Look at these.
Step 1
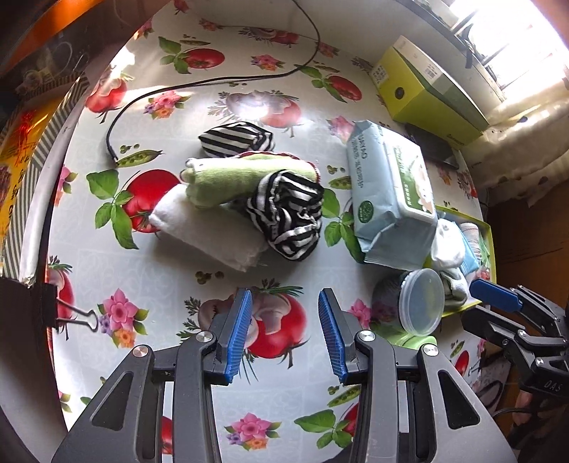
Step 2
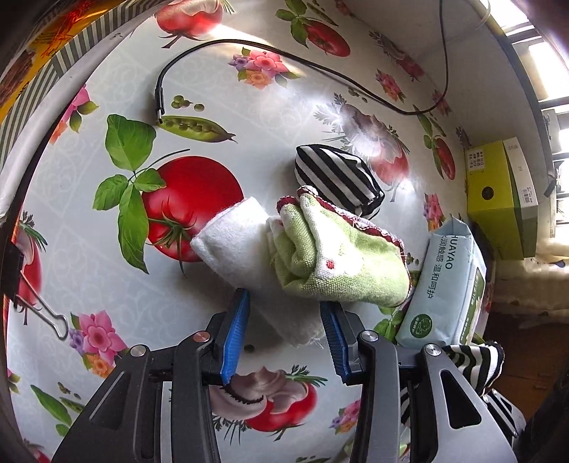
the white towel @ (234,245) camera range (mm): 109
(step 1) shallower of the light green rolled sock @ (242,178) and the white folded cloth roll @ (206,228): light green rolled sock
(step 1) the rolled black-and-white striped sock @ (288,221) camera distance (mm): 173
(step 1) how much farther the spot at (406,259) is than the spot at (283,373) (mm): 32
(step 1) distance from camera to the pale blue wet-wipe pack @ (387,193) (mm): 194
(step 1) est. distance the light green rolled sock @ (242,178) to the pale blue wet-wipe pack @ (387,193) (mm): 140
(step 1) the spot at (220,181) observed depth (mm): 141
